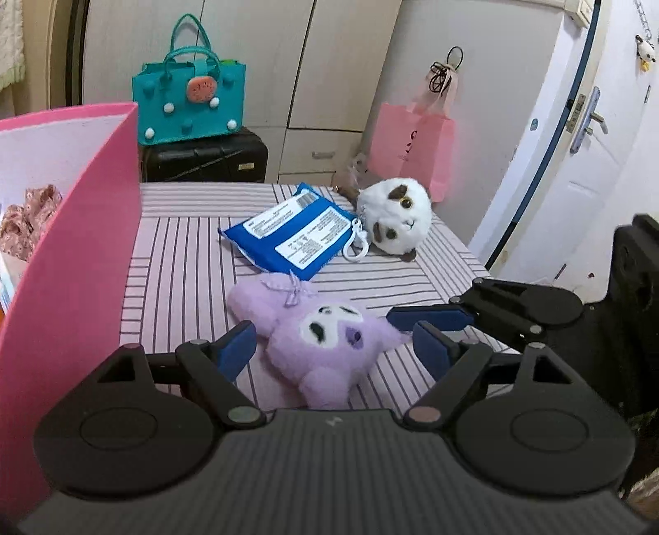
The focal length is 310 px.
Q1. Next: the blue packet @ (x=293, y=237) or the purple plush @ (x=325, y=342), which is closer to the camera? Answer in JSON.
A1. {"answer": "purple plush"}

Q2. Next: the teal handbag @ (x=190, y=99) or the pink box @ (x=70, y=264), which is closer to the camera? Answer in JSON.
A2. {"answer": "pink box"}

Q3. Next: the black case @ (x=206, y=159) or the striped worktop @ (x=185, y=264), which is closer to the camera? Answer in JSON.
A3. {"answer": "striped worktop"}

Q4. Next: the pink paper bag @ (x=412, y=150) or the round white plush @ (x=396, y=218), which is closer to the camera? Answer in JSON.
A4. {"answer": "round white plush"}

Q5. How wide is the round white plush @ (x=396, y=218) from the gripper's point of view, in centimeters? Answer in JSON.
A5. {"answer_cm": 6.7}

